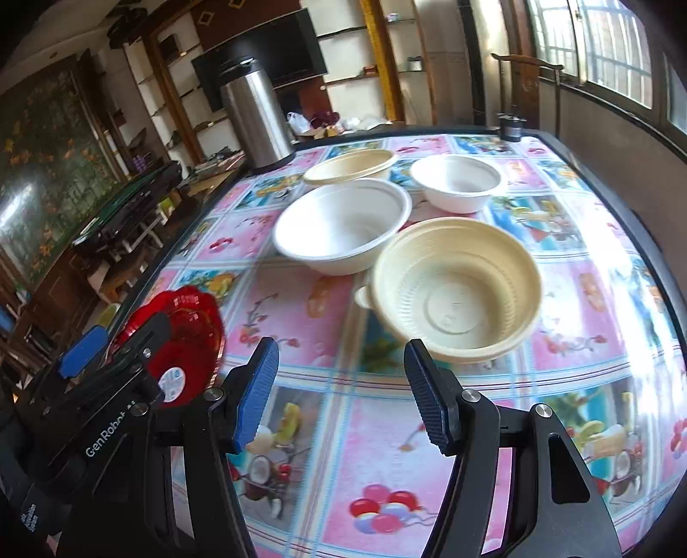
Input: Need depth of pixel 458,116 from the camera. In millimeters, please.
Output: 1793 millimeters
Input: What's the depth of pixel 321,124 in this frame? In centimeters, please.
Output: 203.0 centimeters
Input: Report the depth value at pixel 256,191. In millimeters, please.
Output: 513 millimeters
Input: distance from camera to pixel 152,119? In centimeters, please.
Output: 195.5 centimeters
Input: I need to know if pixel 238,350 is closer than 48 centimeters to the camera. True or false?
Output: true
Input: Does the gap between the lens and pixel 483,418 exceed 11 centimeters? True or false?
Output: false
